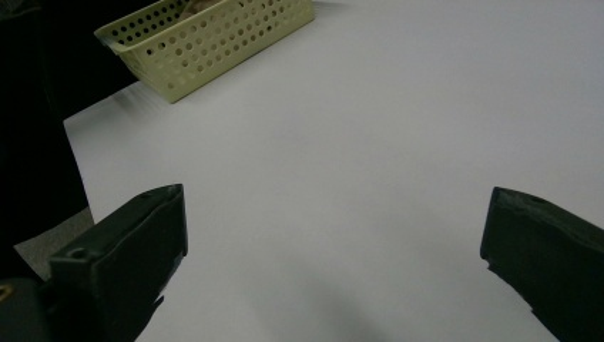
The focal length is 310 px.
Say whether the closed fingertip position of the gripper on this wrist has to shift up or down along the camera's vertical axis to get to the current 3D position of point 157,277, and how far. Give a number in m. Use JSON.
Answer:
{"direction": "down", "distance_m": 0.019}

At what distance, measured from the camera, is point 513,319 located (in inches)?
5.54

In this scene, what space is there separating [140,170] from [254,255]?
17.8 centimetres

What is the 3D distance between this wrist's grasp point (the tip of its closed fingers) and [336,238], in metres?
0.094

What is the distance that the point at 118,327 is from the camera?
6.1 centimetres

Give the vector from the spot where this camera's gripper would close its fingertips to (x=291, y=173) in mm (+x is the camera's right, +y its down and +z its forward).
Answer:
(-17, -5, 138)

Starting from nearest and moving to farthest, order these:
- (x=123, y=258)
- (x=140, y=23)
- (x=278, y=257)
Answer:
(x=123, y=258) < (x=278, y=257) < (x=140, y=23)

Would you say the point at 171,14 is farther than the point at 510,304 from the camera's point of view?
Yes

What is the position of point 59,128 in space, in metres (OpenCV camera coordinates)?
(-0.400, -0.069, 0.508)

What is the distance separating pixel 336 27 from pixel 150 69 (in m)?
0.247

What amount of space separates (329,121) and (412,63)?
0.111m

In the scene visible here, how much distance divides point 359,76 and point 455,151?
5.64 inches

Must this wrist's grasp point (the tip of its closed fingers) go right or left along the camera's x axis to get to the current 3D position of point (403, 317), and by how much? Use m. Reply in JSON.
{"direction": "right", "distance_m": 0.043}

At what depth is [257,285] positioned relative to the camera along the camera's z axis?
0.624 feet

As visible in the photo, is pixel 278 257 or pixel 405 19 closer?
pixel 278 257

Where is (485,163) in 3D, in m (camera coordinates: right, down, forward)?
(0.122, -0.005, 0.205)

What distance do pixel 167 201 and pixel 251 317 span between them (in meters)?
0.124

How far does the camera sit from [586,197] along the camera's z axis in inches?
6.69

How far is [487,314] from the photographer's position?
0.145 metres

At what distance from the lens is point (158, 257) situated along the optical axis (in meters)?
0.074

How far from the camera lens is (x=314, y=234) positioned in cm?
20.5

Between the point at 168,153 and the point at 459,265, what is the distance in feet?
0.916

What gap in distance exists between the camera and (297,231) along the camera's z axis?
210 millimetres

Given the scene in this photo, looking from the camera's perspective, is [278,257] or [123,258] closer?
[123,258]

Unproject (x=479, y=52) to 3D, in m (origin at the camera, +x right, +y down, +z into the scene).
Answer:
(0.169, -0.113, 0.293)

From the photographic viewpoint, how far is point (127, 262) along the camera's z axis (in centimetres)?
6.3

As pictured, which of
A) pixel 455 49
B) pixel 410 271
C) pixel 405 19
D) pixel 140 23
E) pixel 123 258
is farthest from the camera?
pixel 140 23
